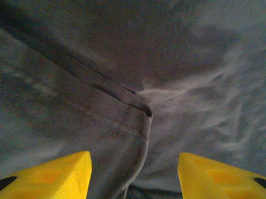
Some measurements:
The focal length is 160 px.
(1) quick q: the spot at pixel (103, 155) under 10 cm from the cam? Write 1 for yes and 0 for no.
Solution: 0
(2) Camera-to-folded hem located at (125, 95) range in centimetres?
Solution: roughly 14.1 cm
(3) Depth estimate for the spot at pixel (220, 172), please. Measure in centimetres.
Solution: roughly 7.1 cm
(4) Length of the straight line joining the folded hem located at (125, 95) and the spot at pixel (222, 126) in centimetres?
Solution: roughly 10.5 cm
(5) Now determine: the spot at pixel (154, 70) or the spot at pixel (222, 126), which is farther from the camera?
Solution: the spot at pixel (222, 126)
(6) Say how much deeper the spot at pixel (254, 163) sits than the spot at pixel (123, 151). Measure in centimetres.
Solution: roughly 3.2 cm
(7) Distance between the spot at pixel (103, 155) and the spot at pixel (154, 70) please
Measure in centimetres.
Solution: roughly 8.7 cm
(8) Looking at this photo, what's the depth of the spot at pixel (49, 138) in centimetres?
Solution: roughly 13.6 cm
